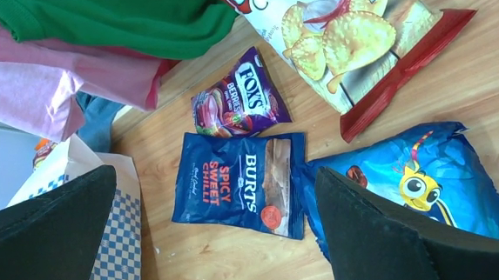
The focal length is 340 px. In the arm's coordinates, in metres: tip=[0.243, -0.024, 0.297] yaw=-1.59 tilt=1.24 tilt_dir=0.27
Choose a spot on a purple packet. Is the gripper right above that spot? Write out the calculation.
Purple packet: at (243, 104)
Going straight down, the gripper lands at: (391, 205)
Gap right in the image: about -0.170 m
Gap up in the image: about 0.142 m
Image right, in the arm's axes = (cos(yaw), sin(yaw)) = (cos(-1.59), sin(-1.59)) = (-0.019, -1.000)
Image up, in the arm's axes = (-sin(yaw), cos(yaw)) = (1.000, -0.019)
Move = gap right * image right + gap up * image up = -0.170 * (-0.019, -1.000) + 0.142 * (1.000, -0.019) = (0.145, 0.167) m
Target = tip + move = (0.243, -0.024) + (0.145, 0.167) = (0.388, 0.143) m
Distance to move = sqrt(0.145^2 + 0.167^2) = 0.221 m
Lined up (within 0.02 m)? 0.221 >= 0.02, so no
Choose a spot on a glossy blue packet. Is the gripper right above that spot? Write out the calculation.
Glossy blue packet: at (233, 181)
Going straight down, the gripper lands at: (391, 205)
Gap right in the image: about -0.191 m
Gap up in the image: about 0.037 m
Image right, in the arm's axes = (cos(yaw), sin(yaw)) = (cos(-1.59), sin(-1.59)) = (-0.019, -1.000)
Image up, in the arm's axes = (-sin(yaw), cos(yaw)) = (1.000, -0.019)
Move = gap right * image right + gap up * image up = -0.191 * (-0.019, -1.000) + 0.037 * (1.000, -0.019) = (0.041, 0.190) m
Target = tip + move = (0.243, -0.024) + (0.041, 0.190) = (0.284, 0.166) m
Distance to move = sqrt(0.041^2 + 0.190^2) = 0.194 m
Lined up (within 0.02 m)? 0.194 >= 0.02, so no
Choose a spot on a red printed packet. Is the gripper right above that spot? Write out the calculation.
Red printed packet: at (355, 35)
Going straight down, the gripper lands at: (391, 205)
Gap right in the image: about 0.007 m (measured parallel to the ground, though from here the point appears left of the landing spot)
Gap up in the image: about 0.164 m
Image right, in the arm's axes = (cos(yaw), sin(yaw)) = (cos(-1.59), sin(-1.59)) = (-0.019, -1.000)
Image up, in the arm's axes = (-sin(yaw), cos(yaw)) = (1.000, -0.019)
Move = gap right * image right + gap up * image up = 0.007 * (-0.019, -1.000) + 0.164 * (1.000, -0.019) = (0.164, -0.010) m
Target = tip + move = (0.243, -0.024) + (0.164, -0.010) = (0.407, -0.034) m
Distance to move = sqrt(0.164^2 + (-0.010)^2) = 0.164 m
Lined up (within 0.02 m)? 0.164 >= 0.02, so no
